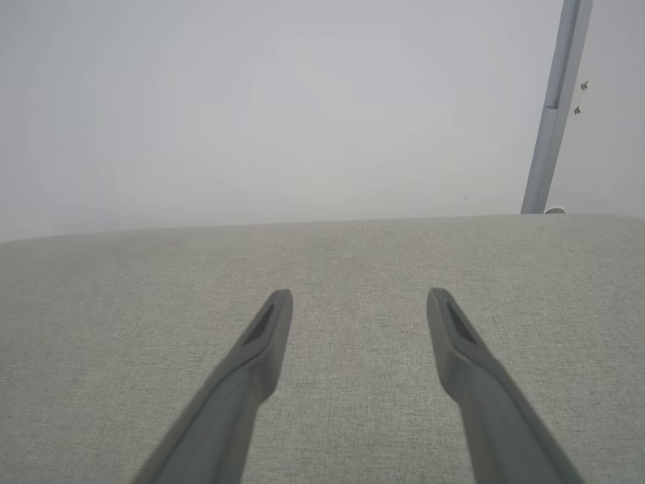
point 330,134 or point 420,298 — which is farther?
point 330,134

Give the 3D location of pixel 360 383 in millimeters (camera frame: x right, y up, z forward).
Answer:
(27, -98, 229)

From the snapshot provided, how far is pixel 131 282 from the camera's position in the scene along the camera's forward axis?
1.245ft

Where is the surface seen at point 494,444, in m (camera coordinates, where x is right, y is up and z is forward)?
(0.032, -0.038, 0.059)

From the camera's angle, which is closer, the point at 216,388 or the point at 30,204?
the point at 216,388

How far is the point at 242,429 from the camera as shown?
0.233 ft

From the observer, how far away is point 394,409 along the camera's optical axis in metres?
0.211

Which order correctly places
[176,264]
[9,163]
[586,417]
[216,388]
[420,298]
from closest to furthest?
[216,388]
[586,417]
[420,298]
[176,264]
[9,163]

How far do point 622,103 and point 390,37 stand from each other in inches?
16.65

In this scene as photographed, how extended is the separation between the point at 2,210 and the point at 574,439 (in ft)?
3.274

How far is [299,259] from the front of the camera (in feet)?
1.201

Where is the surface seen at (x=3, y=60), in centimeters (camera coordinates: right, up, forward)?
(-51.8, 29.4, 54.9)

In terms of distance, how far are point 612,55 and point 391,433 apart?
0.654 m

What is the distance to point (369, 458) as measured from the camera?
19.2 cm

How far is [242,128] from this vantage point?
0.562 meters

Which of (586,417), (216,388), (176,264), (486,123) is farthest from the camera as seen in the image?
(486,123)

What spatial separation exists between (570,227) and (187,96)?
58.3 cm

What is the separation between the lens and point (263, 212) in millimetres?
646

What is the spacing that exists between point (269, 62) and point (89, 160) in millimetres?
387

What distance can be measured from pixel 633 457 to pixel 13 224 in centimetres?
102.4

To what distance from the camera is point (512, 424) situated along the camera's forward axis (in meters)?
0.060

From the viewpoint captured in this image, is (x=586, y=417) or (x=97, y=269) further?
(x=97, y=269)

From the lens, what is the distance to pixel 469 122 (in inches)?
20.07
